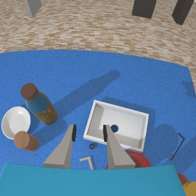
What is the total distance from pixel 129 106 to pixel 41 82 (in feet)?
0.866

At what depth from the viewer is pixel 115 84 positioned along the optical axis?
0.405 metres

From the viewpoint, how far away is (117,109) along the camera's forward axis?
13.95 inches

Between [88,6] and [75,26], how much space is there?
2.317 feet

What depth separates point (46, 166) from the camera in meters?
0.069

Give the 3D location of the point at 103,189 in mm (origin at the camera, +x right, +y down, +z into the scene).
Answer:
(3, 39, 52)

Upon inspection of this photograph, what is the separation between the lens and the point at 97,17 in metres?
2.026

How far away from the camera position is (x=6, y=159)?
29.3cm

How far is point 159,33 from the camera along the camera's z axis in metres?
1.947

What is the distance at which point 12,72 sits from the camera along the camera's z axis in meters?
0.418

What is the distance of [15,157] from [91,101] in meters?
0.255

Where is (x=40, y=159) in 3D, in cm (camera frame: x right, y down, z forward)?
(-13.9, 14.9, 30.2)

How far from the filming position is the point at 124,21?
2005 millimetres

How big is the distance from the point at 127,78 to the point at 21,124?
327 mm

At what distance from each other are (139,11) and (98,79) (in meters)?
2.256

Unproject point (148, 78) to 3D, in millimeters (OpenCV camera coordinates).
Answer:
(158, -61, 422)

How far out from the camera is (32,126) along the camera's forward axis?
339 mm
